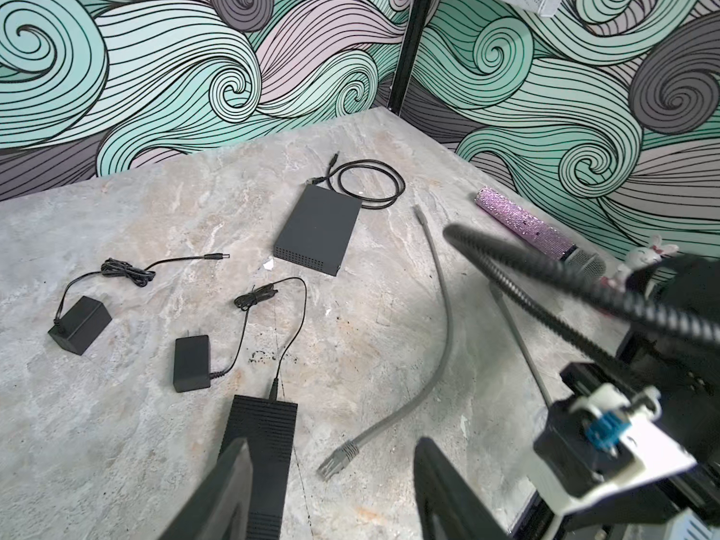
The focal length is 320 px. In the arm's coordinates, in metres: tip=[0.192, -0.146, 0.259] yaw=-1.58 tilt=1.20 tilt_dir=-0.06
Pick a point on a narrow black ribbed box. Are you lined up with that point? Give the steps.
Narrow black ribbed box: pixel (262, 460)
Going straight down, the gripper lands at: (289, 538)
Error right in the image ≈ -0.029 m
Error up in the image ≈ 0.051 m
Image right, in the arm's axes = (cos(yaw), sin(yaw)) = (cos(-1.58), sin(-1.58)) = (-0.009, -1.000)
Image up, in the arm's axes = (-sin(yaw), cos(yaw)) = (1.000, -0.009)
Move = error right · image right + error up · image up = -0.029 · (-0.009, -1.000) + 0.051 · (1.000, -0.009) = (0.051, 0.029) m
New position = tip + move = (0.192, -0.146) + (0.051, 0.029) = (0.243, -0.117) m
Distance to move = √(0.051² + 0.029²) = 0.059 m
Lined up (within 0.02 m)? 0.059 ≥ 0.02, so no
